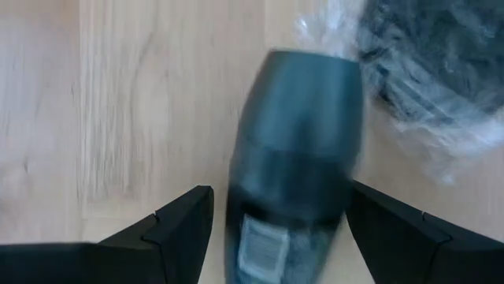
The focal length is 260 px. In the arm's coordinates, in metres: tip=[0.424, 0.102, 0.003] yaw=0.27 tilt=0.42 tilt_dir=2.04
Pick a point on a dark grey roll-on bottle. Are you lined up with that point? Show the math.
Dark grey roll-on bottle: at (298, 146)
Going straight down, the gripper lands at: (277, 189)
Error right in the picture ≈ 0.007 m
Error up in the picture ≈ 0.017 m
Picture right, in the arm's axes = (cos(yaw), sin(yaw)) = (cos(0.27), sin(0.27)) = (0.964, 0.267)
Picture up, in the arm's axes = (-sin(yaw), cos(yaw)) = (-0.267, 0.964)
Move = error right × picture right + error up × picture up = 0.007 × (0.964, 0.267) + 0.017 × (-0.267, 0.964) = (0.002, 0.018) m
Target = tip + move = (0.424, 0.102) + (0.002, 0.018) = (0.426, 0.120) m
Distance to move = √(0.002² + 0.018²) = 0.018 m
Lined up (within 0.02 m)? 0.018 < 0.02, so yes
